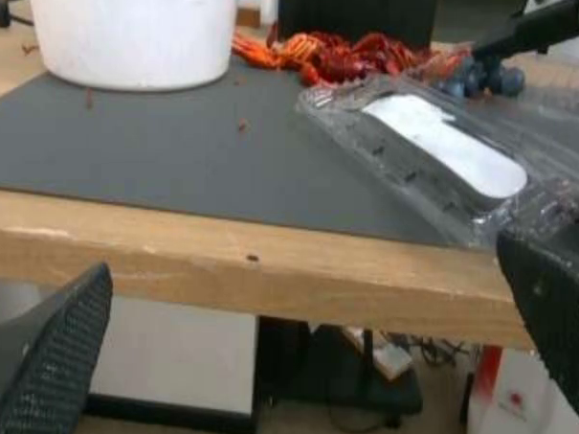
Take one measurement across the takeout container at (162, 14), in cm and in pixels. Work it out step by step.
Physical size ≈ 18.4 cm
Edges: (31, 7), (235, 19)
Apparent size = √((235 - 31)² + (19 - 7)²) = 204 px
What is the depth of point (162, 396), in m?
1.141
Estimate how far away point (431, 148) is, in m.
0.293
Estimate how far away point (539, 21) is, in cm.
21.7
